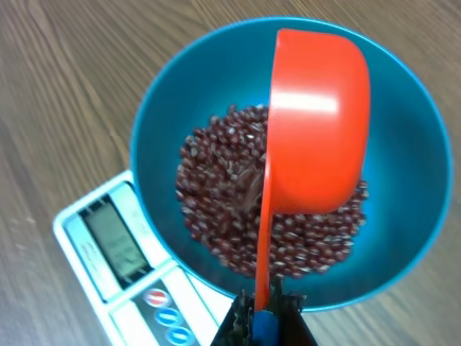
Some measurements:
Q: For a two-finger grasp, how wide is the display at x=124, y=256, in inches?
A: 0.9in
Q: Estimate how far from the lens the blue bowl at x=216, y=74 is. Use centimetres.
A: 21.7cm
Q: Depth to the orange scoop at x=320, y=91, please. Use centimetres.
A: 9.2cm
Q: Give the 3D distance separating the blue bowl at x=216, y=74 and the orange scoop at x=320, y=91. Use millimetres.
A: 142mm
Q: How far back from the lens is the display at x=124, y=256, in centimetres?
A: 23.3cm
